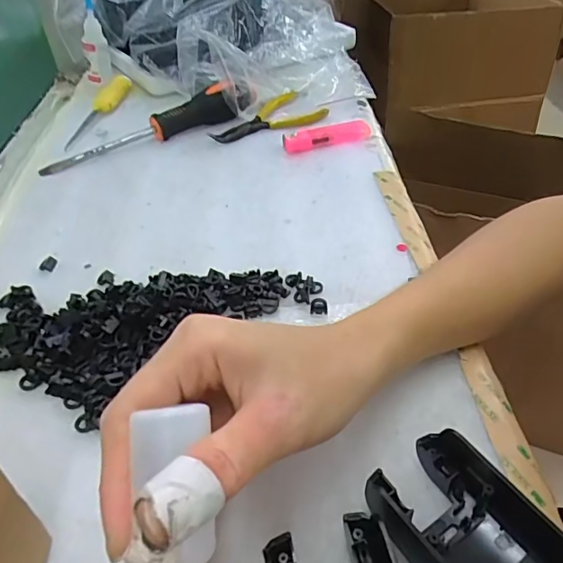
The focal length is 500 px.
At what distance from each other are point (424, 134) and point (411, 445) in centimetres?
93.1

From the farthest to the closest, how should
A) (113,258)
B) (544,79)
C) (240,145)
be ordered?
(544,79)
(240,145)
(113,258)

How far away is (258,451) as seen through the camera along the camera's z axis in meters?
0.157

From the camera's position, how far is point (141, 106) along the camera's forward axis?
0.528 metres

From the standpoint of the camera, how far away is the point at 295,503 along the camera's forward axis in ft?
0.691

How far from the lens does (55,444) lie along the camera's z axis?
24.3 cm

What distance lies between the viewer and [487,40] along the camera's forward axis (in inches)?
43.60

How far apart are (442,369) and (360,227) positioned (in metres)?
0.132

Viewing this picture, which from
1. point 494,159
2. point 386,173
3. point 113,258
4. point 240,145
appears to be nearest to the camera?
point 113,258

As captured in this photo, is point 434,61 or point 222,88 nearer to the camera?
point 222,88

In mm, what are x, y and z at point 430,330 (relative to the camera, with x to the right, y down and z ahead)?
(69, 22, 224)

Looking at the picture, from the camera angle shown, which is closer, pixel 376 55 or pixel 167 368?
pixel 167 368

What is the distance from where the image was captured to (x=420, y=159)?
43.16 inches

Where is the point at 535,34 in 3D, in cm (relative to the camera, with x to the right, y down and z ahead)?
(59.2, -57.6, 110.7)

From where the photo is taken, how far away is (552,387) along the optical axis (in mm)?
866

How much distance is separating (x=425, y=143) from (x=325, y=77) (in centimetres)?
59.4

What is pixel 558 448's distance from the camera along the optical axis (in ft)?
3.154

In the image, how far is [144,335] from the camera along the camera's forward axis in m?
0.278

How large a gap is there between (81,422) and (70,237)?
0.517 ft

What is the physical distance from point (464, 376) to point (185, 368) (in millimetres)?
149

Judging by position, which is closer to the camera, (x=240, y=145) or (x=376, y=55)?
(x=240, y=145)

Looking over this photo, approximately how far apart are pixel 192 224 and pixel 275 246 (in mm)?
66

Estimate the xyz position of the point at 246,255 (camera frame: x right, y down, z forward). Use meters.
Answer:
(-0.022, -0.017, 0.341)
